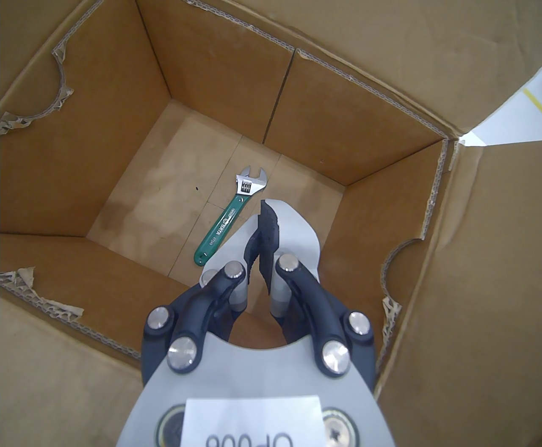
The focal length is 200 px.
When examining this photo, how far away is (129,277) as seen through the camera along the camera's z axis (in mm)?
203

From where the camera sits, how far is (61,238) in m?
0.20

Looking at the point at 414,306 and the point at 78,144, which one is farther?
the point at 78,144

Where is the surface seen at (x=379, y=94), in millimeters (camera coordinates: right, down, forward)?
(92, -96, 150)

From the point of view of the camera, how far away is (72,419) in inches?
3.34

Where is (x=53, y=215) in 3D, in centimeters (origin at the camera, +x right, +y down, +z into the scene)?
(-20.1, -0.1, 18.5)

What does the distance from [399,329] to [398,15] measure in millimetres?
205

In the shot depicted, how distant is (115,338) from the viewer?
11.3cm

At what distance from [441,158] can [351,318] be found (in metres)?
0.17

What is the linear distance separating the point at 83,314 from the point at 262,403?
0.13 meters

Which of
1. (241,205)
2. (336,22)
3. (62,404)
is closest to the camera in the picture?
(62,404)

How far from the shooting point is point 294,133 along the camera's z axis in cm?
23.9

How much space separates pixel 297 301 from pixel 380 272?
12.0 centimetres

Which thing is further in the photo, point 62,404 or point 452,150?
point 452,150

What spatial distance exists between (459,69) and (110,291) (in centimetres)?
30.8

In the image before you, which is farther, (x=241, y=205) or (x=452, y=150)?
(x=241, y=205)

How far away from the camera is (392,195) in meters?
0.20

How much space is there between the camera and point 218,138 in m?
0.29

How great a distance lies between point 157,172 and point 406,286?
0.30m

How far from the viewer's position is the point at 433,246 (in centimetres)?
13.8

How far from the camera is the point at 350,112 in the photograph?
17.7 cm

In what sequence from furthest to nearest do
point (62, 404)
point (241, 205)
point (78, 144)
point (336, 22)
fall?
point (241, 205)
point (78, 144)
point (336, 22)
point (62, 404)

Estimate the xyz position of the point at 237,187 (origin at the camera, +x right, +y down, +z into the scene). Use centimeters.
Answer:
(-3.5, -4.0, 28.0)
